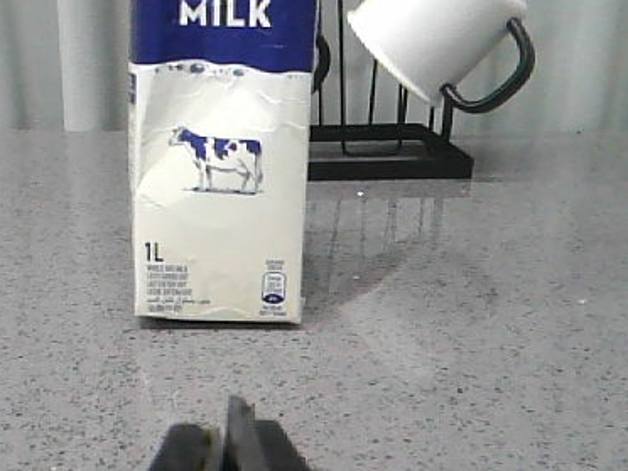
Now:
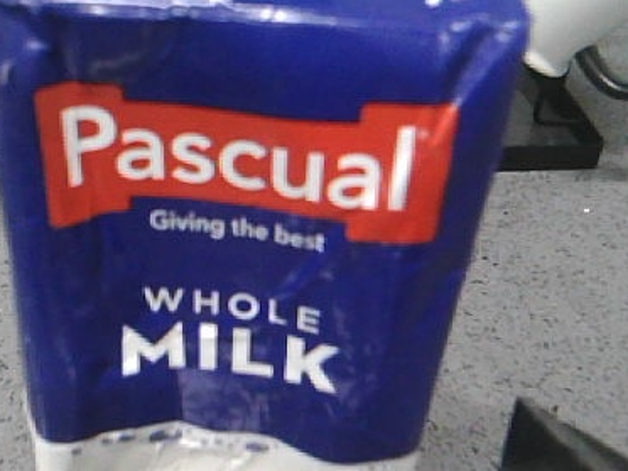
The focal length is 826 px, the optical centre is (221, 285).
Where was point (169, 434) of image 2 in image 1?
[198, 68]
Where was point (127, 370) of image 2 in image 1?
[181, 22]
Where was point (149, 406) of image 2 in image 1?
[190, 47]
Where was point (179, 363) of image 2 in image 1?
[204, 23]
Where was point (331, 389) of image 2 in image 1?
[269, 24]
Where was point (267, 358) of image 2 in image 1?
[241, 15]
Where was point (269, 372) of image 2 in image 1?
[242, 23]
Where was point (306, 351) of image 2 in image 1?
[257, 5]
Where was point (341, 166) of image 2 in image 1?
out of view
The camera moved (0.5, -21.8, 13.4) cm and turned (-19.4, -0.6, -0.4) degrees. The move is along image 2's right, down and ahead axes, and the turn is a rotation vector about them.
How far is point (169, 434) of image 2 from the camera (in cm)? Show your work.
In image 1: (198, 68)
Lens distortion: small
Without the rotation = (198, 68) rotated by (19.4, 0.6, 0.4) degrees = (206, -275)
Shift in y = -275 − 434 = -709 px
Pixels from centre = -275 − 285 = -560 px
Depth = (focal length × move down − pixels from centre × move ahead) ÷ shift = (826 × (-21.8) − (-560) × 13.4) ÷ (-709) = (-18006.8 − (-7504)) ÷ (-709) = -10502.8 ÷ (-709) = 14.8 cm
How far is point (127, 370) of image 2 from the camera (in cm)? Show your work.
In image 1: (181, 22)
Lens distortion: small
Without the rotation = (181, 22) rotated by (19.4, 0.6, 0.4) degrees = (186, -339)
Shift in y = -339 − 370 = -709 px
Pixels from centre = -339 − 285 = -624 px
Depth = (focal length × move down − pixels from centre × move ahead) ÷ shift = (826 × (-21.8) − (-624) × 13.4) ÷ (-709) = (-18006.8 − (-8361.6)) ÷ (-709) = -9645.2 ÷ (-709) = 13.6 cm
